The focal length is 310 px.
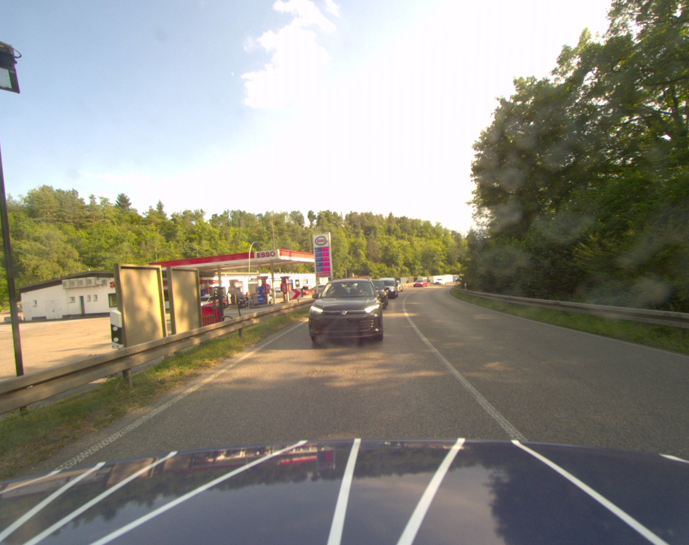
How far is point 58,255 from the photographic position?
65727 mm

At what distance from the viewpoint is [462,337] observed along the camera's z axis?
8425 mm

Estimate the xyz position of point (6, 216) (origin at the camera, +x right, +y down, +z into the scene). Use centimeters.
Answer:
(-8378, -1360, 8130)

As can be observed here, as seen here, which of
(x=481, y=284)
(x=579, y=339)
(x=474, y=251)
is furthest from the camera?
(x=474, y=251)

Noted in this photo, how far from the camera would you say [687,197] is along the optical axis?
13731 mm

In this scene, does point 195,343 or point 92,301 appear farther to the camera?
point 92,301

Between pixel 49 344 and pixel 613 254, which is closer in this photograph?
pixel 613 254

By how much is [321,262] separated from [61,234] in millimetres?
68203

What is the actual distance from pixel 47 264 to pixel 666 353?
88.3m

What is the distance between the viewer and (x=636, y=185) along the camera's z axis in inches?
592

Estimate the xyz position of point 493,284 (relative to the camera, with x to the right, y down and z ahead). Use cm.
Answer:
(1060, 85, 2122)

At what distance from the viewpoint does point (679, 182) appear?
13070 millimetres

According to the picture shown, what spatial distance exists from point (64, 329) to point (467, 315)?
2784 cm

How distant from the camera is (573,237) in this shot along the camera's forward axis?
14181 millimetres

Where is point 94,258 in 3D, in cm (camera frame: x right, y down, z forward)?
(-6312, -351, 8115)

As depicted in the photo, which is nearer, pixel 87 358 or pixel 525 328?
pixel 525 328

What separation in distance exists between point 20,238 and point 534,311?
115047mm

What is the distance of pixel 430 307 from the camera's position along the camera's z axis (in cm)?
1802

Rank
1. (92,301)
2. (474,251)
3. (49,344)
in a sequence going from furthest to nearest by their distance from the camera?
(92,301)
(474,251)
(49,344)

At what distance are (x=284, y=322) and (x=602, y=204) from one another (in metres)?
18.0

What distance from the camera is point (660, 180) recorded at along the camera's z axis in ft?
49.8

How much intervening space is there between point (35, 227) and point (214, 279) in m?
73.1

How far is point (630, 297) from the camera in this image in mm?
10352
